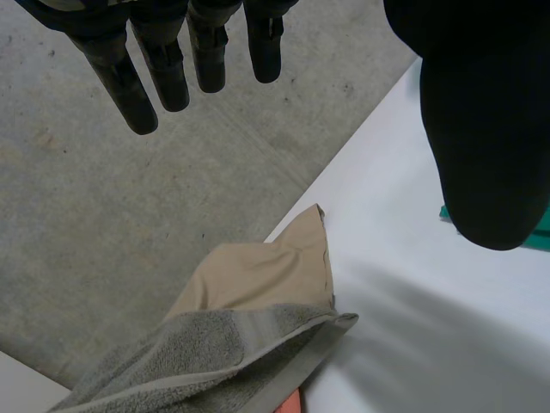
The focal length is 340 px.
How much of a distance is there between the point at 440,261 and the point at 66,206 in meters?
0.584

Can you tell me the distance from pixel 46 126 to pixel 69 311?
1.059ft

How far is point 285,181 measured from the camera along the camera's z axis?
68.3 cm

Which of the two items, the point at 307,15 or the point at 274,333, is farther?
the point at 307,15

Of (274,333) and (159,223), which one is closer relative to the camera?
(274,333)

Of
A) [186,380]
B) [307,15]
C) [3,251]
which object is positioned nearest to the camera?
[186,380]

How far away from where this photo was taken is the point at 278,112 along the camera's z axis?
0.666 meters

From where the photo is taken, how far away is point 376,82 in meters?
0.719

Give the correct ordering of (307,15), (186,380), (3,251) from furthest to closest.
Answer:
(307,15) → (3,251) → (186,380)

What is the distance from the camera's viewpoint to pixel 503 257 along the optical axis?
0.765 ft

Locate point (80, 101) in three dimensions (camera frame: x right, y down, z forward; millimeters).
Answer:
(-333, -183, 570)

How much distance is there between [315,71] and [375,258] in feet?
1.549

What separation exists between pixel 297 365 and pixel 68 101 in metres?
0.562

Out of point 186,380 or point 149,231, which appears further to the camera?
point 149,231

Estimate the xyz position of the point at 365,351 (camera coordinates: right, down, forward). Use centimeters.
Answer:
(7.2, 11.4, 26.8)

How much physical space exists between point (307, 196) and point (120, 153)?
0.350 m

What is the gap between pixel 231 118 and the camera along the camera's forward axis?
2.109 ft

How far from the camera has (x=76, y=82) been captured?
566 mm

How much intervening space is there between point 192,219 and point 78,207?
196 mm

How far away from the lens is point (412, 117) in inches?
20.50

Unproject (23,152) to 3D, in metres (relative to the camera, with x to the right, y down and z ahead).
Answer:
(-0.418, -0.094, 0.554)

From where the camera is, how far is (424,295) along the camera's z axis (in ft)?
0.864

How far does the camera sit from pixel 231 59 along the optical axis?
633mm
